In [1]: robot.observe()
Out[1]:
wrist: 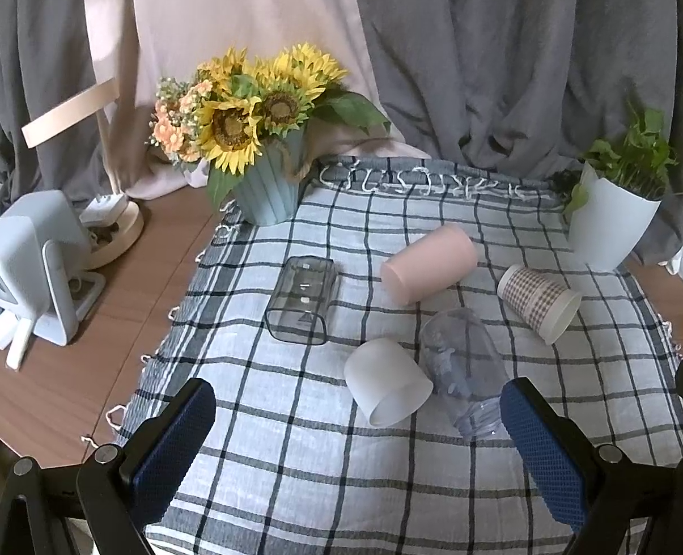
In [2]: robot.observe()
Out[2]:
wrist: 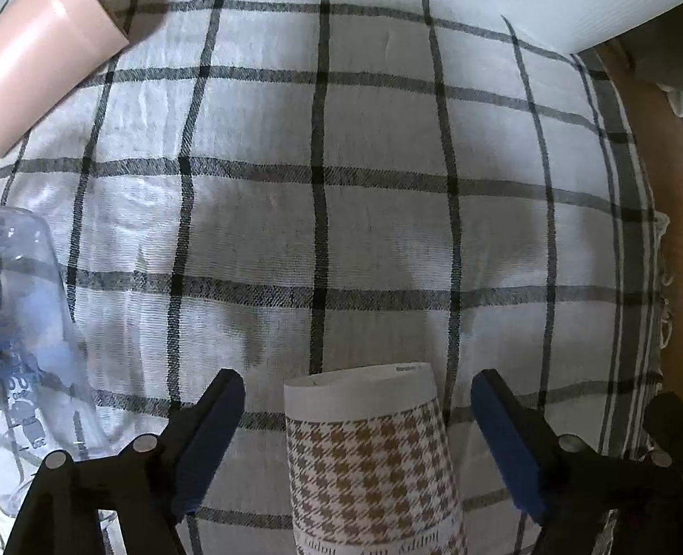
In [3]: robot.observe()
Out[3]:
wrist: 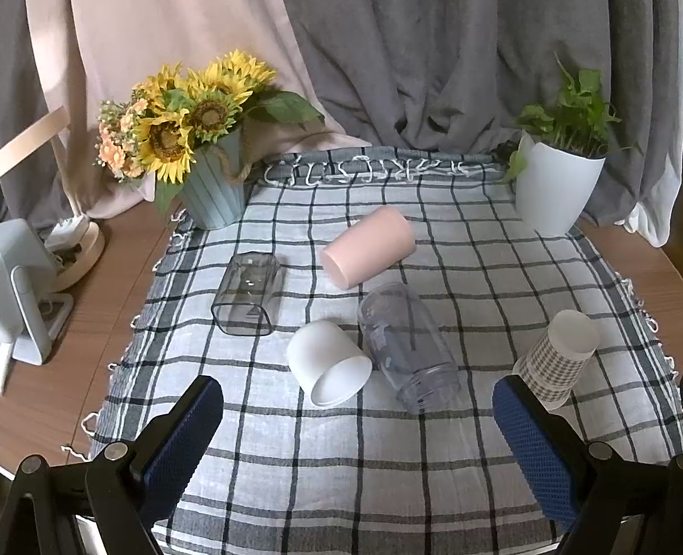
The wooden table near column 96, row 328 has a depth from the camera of 16.8 in.
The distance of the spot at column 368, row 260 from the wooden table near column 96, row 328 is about 16.4 in.
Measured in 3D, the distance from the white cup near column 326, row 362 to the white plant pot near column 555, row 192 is 16.2 in.
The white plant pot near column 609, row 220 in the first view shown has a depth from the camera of 15.5 in.
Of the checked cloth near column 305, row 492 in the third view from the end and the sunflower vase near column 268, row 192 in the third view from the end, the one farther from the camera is the sunflower vase.
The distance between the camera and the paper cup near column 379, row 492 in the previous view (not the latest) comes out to 3.3 in.
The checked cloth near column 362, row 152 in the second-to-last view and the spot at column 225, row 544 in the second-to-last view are 7.8 in apart.
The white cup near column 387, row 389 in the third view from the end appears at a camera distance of 11.1 in.
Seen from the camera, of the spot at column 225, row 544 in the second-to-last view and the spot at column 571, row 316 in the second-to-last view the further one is the spot at column 571, row 316 in the second-to-last view.
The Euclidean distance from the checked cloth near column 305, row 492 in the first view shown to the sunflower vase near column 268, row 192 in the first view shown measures 16.0 in.
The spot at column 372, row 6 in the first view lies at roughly 17.4 in from the camera.
